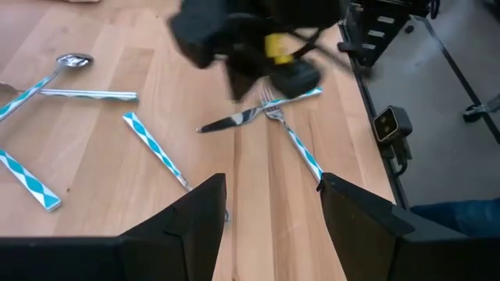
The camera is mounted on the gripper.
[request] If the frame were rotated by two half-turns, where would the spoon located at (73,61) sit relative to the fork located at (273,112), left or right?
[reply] left
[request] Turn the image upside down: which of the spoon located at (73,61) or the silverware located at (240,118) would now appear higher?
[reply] the silverware
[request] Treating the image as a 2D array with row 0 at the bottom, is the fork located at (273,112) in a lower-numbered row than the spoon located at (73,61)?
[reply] yes
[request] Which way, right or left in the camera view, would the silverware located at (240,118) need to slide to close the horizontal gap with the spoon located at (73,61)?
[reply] left
